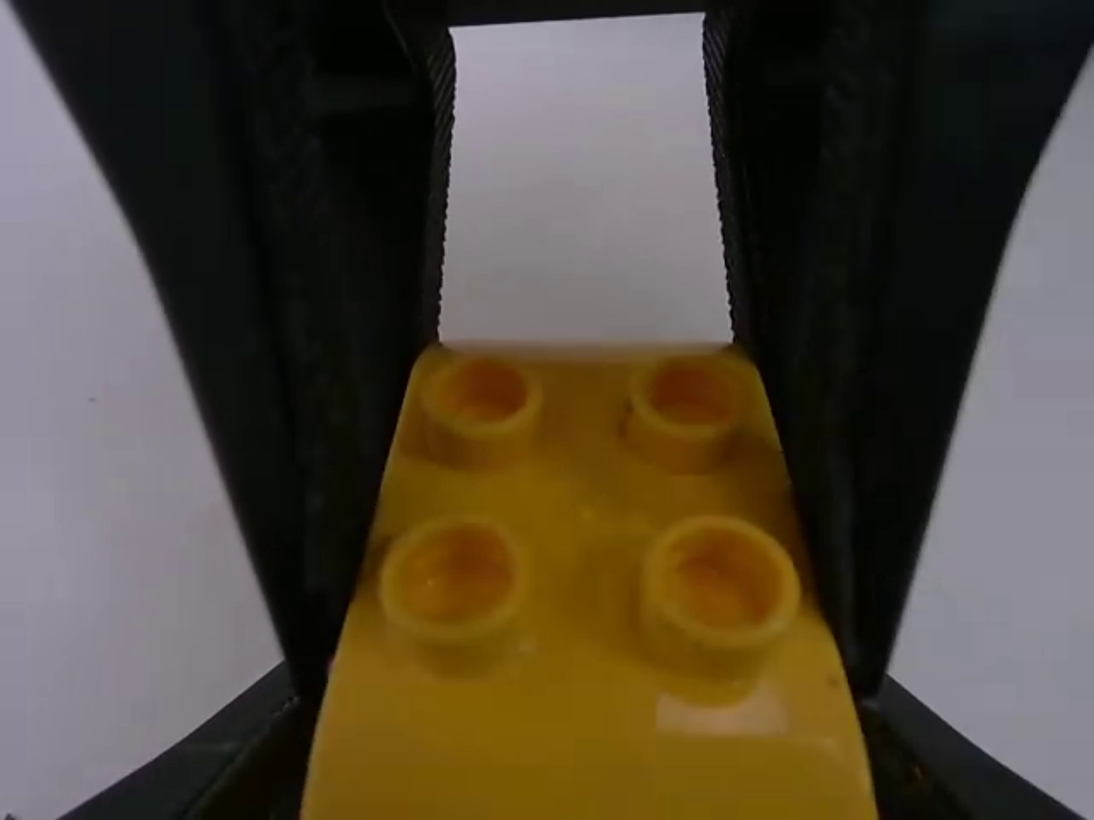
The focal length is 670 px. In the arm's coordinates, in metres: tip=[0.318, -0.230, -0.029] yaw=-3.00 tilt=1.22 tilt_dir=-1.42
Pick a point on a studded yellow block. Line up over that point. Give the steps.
Studded yellow block: pixel (582, 515)
Going straight down, the gripper lands at: (565, 658)
Offset right in the image ≈ 0.002 m
Offset up in the image ≈ -0.011 m (measured in the arm's xy plane; from this camera angle, the point appears above the landing spot)
Image right, in the arm's axes = (cos(yaw), sin(yaw)) = (cos(-3.00), sin(-3.00)) = (-0.990, -0.141)
Image up, in the arm's axes = (-sin(yaw), cos(yaw)) = (0.141, -0.990)
Move = offset right × image right + offset up × image up = 0.002 × (-0.990, -0.141) + (-0.011) × (0.141, -0.990) = (-0.004, 0.011) m
Target = tip + move = (0.318, -0.230) + (-0.004, 0.011) = (0.314, -0.219) m
Distance to move = √((-0.004)² + 0.011²) = 0.012 m
Lined up before the move (within 0.02 m)? 0.012 < 0.02, so yes
